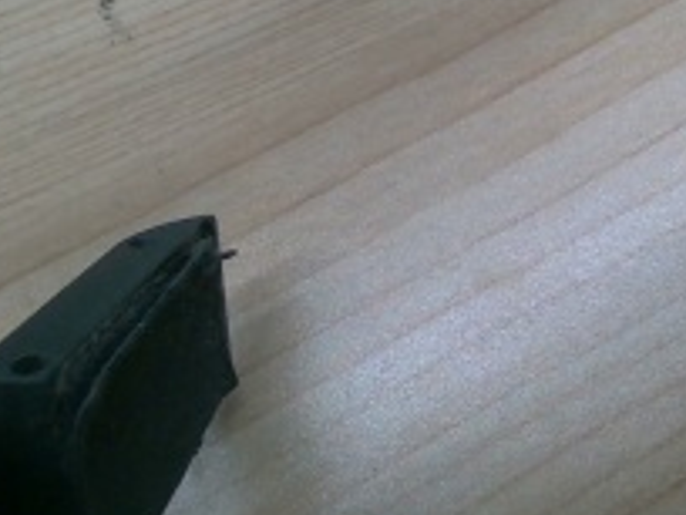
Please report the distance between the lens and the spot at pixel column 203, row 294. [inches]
3.4in.
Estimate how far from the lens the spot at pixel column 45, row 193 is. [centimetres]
12.2cm.
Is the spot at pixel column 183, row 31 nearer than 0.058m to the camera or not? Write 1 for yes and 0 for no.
0
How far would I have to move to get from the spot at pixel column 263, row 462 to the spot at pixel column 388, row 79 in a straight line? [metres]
0.062m.
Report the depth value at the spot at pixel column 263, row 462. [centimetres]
10.4cm.
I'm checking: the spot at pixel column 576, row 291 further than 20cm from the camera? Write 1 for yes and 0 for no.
0
